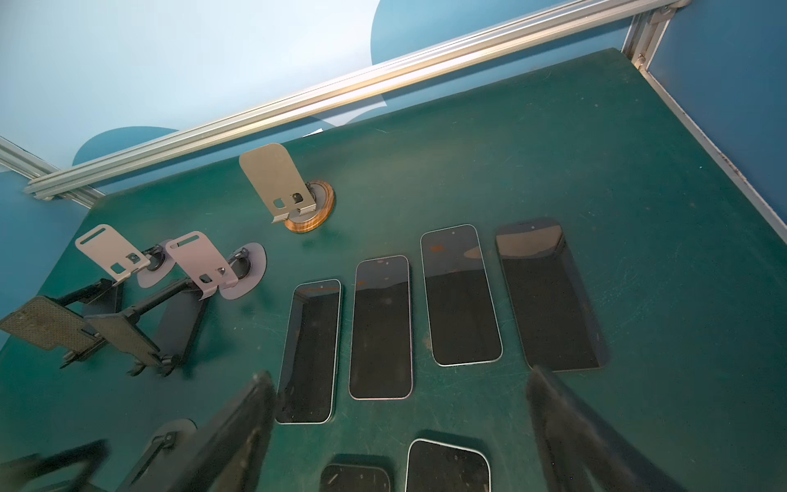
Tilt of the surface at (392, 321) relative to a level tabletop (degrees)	0
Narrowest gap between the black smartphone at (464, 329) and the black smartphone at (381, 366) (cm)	1.7
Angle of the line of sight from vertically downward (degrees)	33
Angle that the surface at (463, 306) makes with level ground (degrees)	2
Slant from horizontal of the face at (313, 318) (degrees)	1
